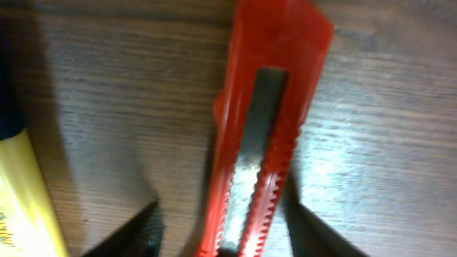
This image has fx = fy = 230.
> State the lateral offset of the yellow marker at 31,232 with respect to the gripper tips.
Left: 8cm.
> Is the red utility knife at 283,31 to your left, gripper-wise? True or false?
False.
